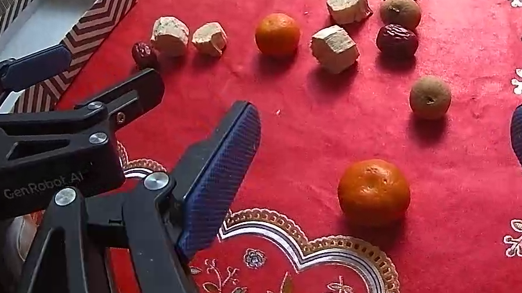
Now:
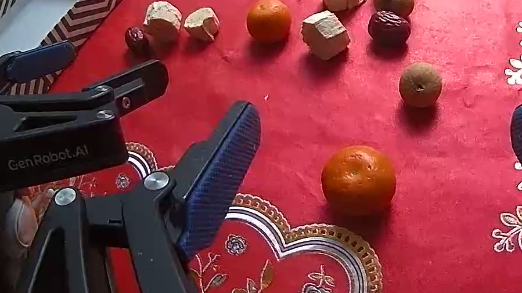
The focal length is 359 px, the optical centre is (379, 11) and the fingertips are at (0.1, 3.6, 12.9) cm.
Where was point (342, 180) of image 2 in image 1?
[359, 194]
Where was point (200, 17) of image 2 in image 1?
[207, 32]
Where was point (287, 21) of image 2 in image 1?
[296, 36]
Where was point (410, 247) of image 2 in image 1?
[426, 255]
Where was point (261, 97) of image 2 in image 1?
[272, 112]
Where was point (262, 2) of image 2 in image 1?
[270, 17]
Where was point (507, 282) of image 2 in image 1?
[519, 286]
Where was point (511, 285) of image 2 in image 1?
out of view
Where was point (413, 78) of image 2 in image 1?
[423, 91]
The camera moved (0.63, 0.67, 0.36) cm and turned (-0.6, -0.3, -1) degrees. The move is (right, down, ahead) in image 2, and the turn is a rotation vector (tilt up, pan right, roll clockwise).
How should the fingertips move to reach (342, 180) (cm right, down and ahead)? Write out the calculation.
In image 1: (359, 194)
Lens distortion: large, but it has little effect on this depth
With the camera's turn undone = (359, 194) rotated by (0.6, 0.3, 1) degrees = (358, 189)
Disparity in x = 358 - 342 = 16 px
Pixels from centre = 358 - 379 = -21 px
Depth = (focal length × move right - pixels from centre × move ahead) / disparity = (359 × 0.63 - (-21) × 0.36) / 16 = (226.17 - (-7.56)) / 16 = 233.73 / 16 = 14.6 cm
Right of the camera ≈ -1.7 cm
Down from the camera ≈ 7.5 cm
Offset = (right, down, depth) - fingertips = (-1.7, 7.5, 14.6) - (0.1, 3.6, 12.9) = (-1.8, 3.9, 1.7) cm
Between the fingers? no
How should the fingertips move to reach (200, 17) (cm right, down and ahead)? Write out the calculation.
In image 1: (207, 32)
Lens distortion: too large to triangulate
Depth ≈ 24.8 cm
Right of the camera ≈ -13.7 cm
Down from the camera ≈ 0.5 cm
Offset = (right, down, depth) - fingertips = (-13.7, 0.5, 24.8) - (0.1, 3.6, 12.9) = (-13.8, -3.1, 11.9) cm
Between the fingers? no
